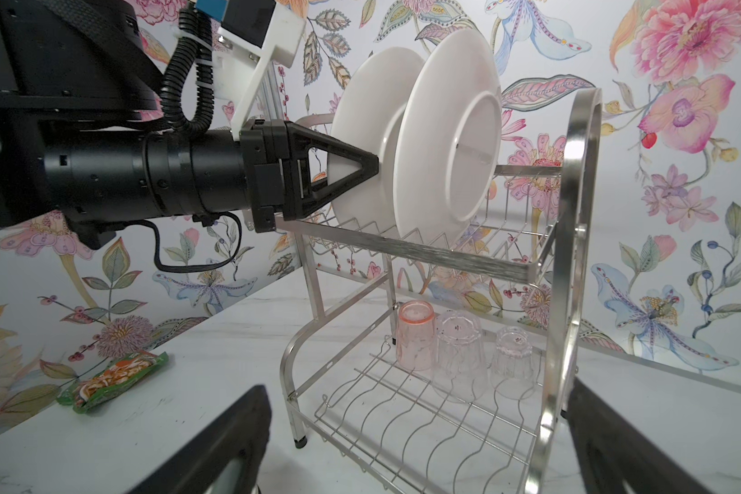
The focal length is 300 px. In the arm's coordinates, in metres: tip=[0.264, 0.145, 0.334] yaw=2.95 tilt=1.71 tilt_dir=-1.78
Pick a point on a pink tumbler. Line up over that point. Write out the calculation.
Pink tumbler: at (416, 328)
Going straight down, the gripper lands: below the picture
Gap right in the picture ≈ -0.006 m
Gap up in the picture ≈ 0.310 m
Picture right, in the arm's axes = (cos(yaw), sin(yaw)) = (cos(2.95), sin(2.95)) = (-0.982, 0.190)
Picture up, in the arm's axes = (-sin(yaw), cos(yaw)) = (-0.190, -0.982)
Move = gap right · picture right + gap up · picture up = -0.006 · (-0.982, 0.190) + 0.310 · (-0.190, -0.982) = (-0.053, -0.306) m
Goal = tip + move = (0.264, 0.145) + (-0.053, -0.306) = (0.211, -0.161) m
Distance to move = √((-0.053)² + (-0.306)²) = 0.311 m
Lined up to begin with (within 0.02 m)? 0.311 ≥ 0.02, so no
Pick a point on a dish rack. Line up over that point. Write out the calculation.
Dish rack: at (500, 429)
Going straight down, the gripper lands: below the picture
Gap right in the picture ≈ 0.105 m
Gap up in the picture ≈ 0.245 m
Picture right, in the arm's axes = (cos(yaw), sin(yaw)) = (cos(2.95), sin(2.95)) = (-0.982, 0.190)
Picture up, in the arm's axes = (-sin(yaw), cos(yaw)) = (-0.190, -0.982)
Move = gap right · picture right + gap up · picture up = 0.105 · (-0.982, 0.190) + 0.245 · (-0.190, -0.982) = (-0.150, -0.221) m
Goal = tip + move = (0.264, 0.145) + (-0.150, -0.221) = (0.114, -0.076) m
Distance to move = √((-0.150)² + (-0.221)²) = 0.267 m
Lined up to begin with (within 0.02 m)? 0.267 ≥ 0.02, so no
